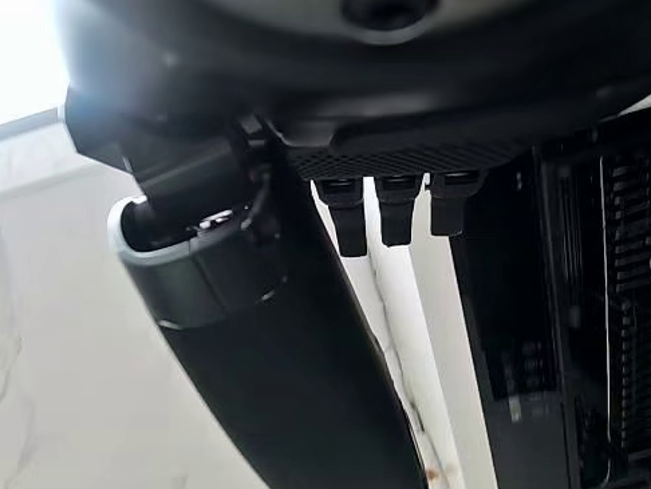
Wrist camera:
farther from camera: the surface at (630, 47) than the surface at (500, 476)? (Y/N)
N.
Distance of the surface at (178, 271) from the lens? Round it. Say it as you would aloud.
Seven centimetres.
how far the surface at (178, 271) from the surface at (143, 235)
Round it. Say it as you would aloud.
One centimetre.
